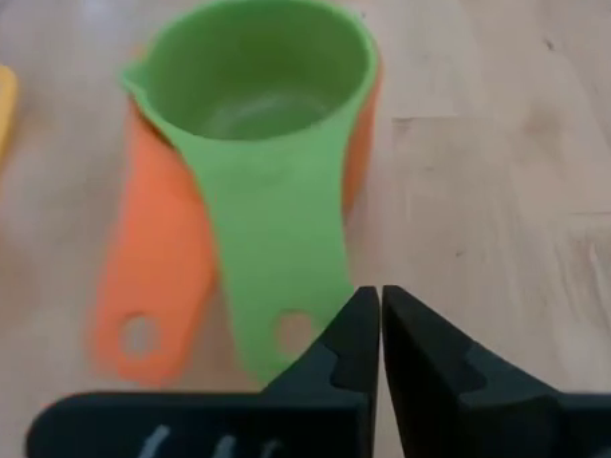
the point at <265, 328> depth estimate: 0.11 m
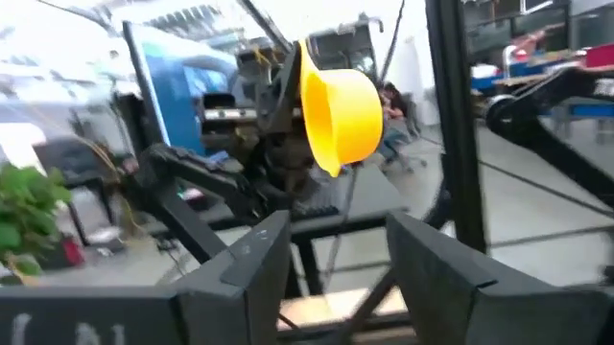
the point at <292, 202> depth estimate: 0.40 m
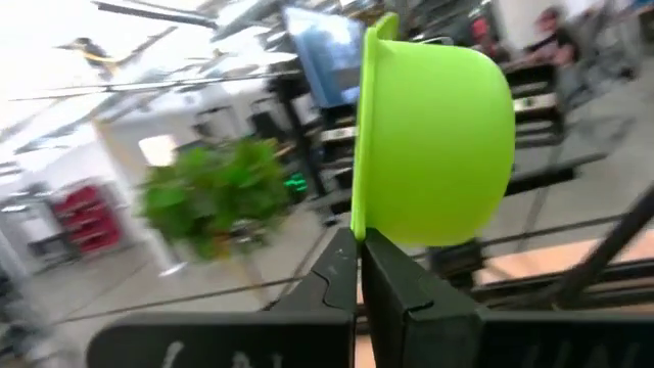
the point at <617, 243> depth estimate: 0.45 m
